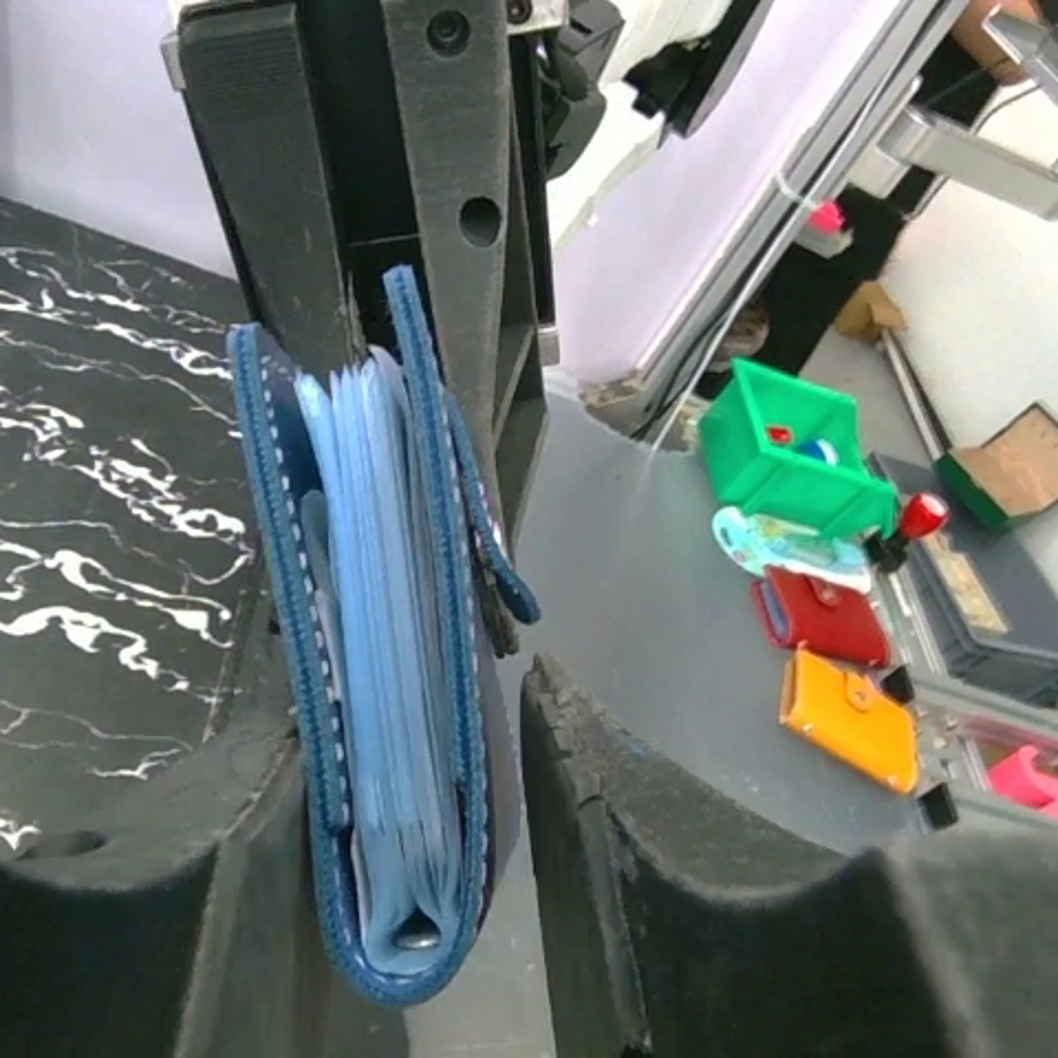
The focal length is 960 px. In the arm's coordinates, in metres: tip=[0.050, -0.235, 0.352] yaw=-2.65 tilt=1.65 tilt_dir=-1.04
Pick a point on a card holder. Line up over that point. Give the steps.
Card holder: pixel (378, 519)
Going straight down, the gripper lands: below the image
Gap right in the image ≈ -0.021 m
Gap up in the image ≈ -0.012 m, ignoring height (the point only appears above the landing spot because of the viewpoint)
Image right, in the arm's axes = (cos(yaw), sin(yaw)) = (cos(-2.65), sin(-2.65)) = (-0.882, -0.472)
Image up, in the arm's axes = (-sin(yaw), cos(yaw)) = (0.472, -0.882)
Move = gap right * image right + gap up * image up = -0.021 * (-0.882, -0.472) + (-0.012) * (0.472, -0.882) = (0.013, 0.020) m
Goal = tip + move = (0.050, -0.235) + (0.013, 0.020) = (0.063, -0.215) m
Distance to move = sqrt(0.013^2 + 0.020^2) = 0.024 m
Already lined up (within 0.02 m)? 0.024 >= 0.02, so no
